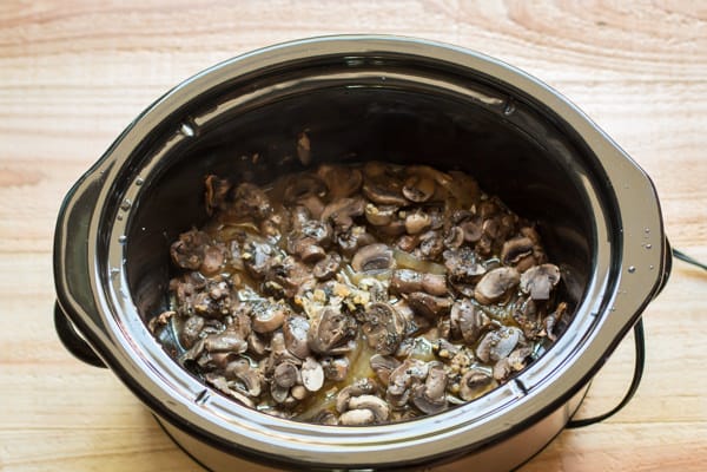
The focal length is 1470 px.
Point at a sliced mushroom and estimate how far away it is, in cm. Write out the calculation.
Location: (417, 282)
Edges: (390, 280), (445, 284)
Span in the image = √((445 − 390)² + (284 − 280)²) = 55 px
True span ≈ 3.2 cm
Distance = focal length × true span / span in the image = 1470 × 3.2 / 55 = 85.5 cm
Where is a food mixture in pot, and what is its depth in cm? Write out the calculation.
Location: (358, 293)
Edges: (171, 296), (553, 289)
Span in the image = √((553 − 171)² + (296 − 289)²) = 382 px
True span ≈ 22.1 cm
Distance = focal length × true span / span in the image = 1470 × 22.1 / 382 = 85.0 cm
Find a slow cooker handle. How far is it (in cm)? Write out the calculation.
Location: (74, 339)
Edges: (54, 302), (103, 367)
Span in the image = √((103 − 54)² + (367 − 302)²) = 81 px
True span ≈ 4.4 cm
Distance = focal length × true span / span in the image = 1470 × 4.4 / 81 = 79.9 cm
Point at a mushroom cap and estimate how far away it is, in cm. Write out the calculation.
Location: (383, 327)
Edges: (376, 302), (390, 353)
Span in the image = √((390 − 376)² + (353 − 302)²) = 53 px
True span ≈ 3.0 cm
Distance = focal length × true span / span in the image = 1470 × 3.0 / 53 = 83.2 cm
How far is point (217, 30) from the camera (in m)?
0.997
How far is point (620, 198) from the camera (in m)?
0.778
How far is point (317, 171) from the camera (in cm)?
90.4
